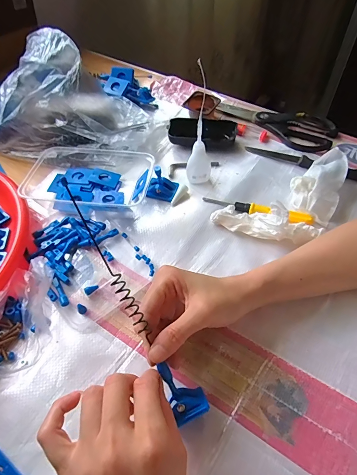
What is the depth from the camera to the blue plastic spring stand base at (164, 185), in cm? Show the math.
Edges: (159, 166), (149, 198)
Actual size across the line of sight ≈ 4.7 cm
Size in the image = sqrt((159 - 149)^2 + (198 - 166)^2) = 34 px
Focal length ≈ 320 px
Depth = focal length * actual size / size in the image = 320 * 4.7 / 34 = 44.2 cm
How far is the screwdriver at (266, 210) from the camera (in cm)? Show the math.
Edges: (203, 200), (314, 221)
Actual size across the line of sight ≈ 15.1 cm
Size in the image = sqrt((314 - 203)^2 + (221 - 200)^2) = 113 px
Depth = focal length * actual size / size in the image = 320 * 15.1 / 113 = 42.8 cm
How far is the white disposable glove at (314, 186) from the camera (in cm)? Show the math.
Edges: (337, 147), (302, 211)
Actual size across the line of sight ≈ 10.1 cm
Size in the image = sqrt((337 - 302)^2 + (211 - 147)^2) = 73 px
Depth = focal length * actual size / size in the image = 320 * 10.1 / 73 = 44.3 cm
